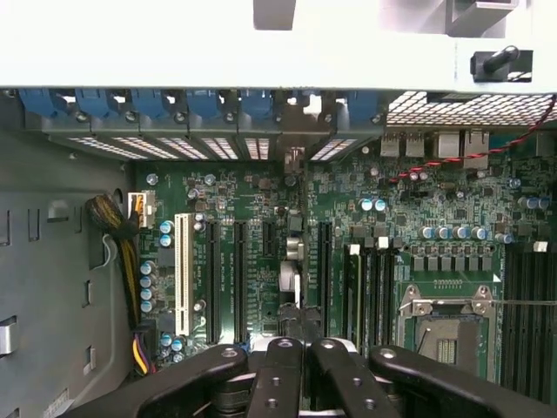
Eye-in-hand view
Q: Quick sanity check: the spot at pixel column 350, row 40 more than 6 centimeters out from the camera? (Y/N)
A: Y
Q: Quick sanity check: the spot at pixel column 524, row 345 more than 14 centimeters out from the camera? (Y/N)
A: Y
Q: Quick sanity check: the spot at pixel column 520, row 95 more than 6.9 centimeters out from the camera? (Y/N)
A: Y
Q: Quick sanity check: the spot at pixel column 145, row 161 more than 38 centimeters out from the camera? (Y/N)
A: N
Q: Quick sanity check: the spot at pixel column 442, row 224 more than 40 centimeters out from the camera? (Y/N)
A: N
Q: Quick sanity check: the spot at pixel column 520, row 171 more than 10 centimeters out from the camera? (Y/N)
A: Y
